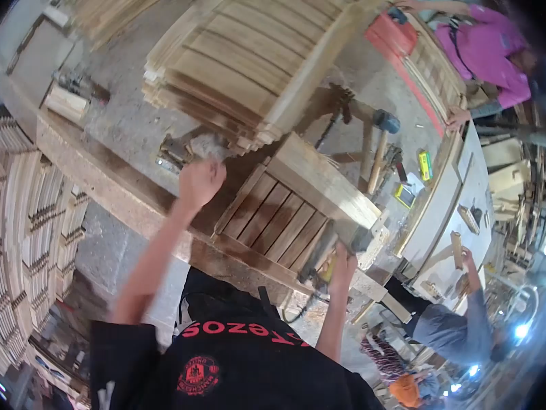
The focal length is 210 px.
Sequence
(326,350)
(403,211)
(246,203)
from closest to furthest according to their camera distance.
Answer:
(326,350) → (246,203) → (403,211)

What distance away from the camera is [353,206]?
2.184 ft

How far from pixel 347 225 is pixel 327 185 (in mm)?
188

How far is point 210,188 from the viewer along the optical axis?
414 millimetres

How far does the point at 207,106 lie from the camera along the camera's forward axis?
40.0cm

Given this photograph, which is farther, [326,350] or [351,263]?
[351,263]

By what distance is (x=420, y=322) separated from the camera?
90.0 cm

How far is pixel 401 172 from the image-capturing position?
63.5 centimetres

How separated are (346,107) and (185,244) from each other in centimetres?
61.4

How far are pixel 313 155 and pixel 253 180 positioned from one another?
0.608 ft

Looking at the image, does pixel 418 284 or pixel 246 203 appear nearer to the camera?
pixel 246 203

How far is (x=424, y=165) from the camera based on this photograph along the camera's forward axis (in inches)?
29.01

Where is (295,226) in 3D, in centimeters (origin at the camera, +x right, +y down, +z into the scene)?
(7.0, 6.7, 64.2)

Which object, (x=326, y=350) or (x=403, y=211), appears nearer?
(x=326, y=350)

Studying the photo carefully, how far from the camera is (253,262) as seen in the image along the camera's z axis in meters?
0.632

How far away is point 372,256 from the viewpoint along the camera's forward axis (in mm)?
750

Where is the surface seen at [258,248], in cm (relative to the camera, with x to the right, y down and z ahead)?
(-4.3, 13.3, 63.6)

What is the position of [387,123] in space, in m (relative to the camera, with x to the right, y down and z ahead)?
(0.399, -0.281, 0.616)

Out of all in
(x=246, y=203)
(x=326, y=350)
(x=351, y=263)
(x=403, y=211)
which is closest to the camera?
(x=326, y=350)

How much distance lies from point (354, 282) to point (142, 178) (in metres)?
0.818

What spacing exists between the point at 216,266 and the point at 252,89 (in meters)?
0.477

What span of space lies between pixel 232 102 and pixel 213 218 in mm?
368

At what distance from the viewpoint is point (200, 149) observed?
0.547m
